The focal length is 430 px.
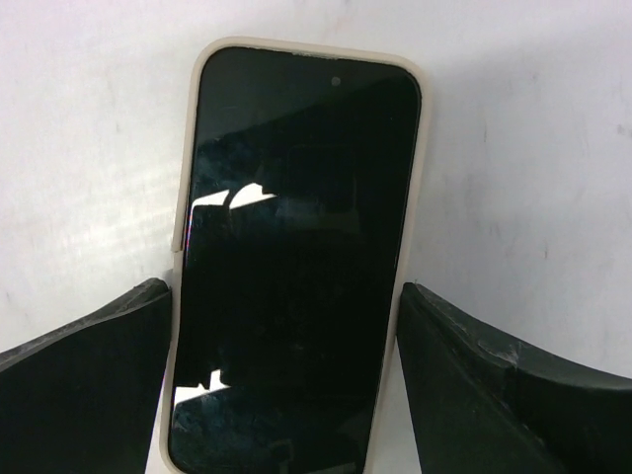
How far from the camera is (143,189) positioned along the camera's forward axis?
0.478 ft

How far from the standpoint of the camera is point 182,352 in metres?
0.137

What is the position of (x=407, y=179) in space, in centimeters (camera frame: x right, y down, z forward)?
(2.9, -1.8, 13.7)

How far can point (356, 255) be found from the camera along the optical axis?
0.138 metres

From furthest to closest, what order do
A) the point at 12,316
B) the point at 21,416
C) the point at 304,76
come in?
the point at 12,316 > the point at 304,76 > the point at 21,416

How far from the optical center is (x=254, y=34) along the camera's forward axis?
0.140m

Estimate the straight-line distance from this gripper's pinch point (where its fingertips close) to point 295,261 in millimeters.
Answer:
17

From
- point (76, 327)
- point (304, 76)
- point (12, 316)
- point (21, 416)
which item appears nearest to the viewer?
point (21, 416)

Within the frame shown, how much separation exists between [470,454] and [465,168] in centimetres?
9.4

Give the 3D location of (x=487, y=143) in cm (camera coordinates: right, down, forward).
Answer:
(5.8, -3.2, 14.8)

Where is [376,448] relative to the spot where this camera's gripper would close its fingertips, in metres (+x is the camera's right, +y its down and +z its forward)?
(0.034, 0.062, 0.013)

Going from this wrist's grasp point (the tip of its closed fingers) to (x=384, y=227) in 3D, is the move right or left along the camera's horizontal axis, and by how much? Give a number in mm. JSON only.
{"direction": "right", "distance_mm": 33}

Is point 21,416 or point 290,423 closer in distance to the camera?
point 21,416

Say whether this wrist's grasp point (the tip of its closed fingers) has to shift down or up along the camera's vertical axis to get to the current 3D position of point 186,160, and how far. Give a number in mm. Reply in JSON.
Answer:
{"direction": "up", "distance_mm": 42}

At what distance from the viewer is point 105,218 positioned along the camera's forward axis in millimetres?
147

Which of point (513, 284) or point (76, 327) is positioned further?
point (513, 284)

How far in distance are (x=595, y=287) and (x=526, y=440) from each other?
0.369ft

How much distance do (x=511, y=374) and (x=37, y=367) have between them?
0.082 m

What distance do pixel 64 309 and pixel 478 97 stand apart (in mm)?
163

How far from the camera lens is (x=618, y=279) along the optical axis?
0.513 feet

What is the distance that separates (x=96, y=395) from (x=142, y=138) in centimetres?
9.0

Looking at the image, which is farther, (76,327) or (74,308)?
(74,308)

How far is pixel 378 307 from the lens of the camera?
0.141 metres

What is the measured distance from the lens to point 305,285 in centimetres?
13.7

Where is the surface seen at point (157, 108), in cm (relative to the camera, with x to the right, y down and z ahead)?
(-5.4, -4.4, 14.2)

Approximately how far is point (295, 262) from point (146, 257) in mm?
55

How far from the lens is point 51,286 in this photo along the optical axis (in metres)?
0.149
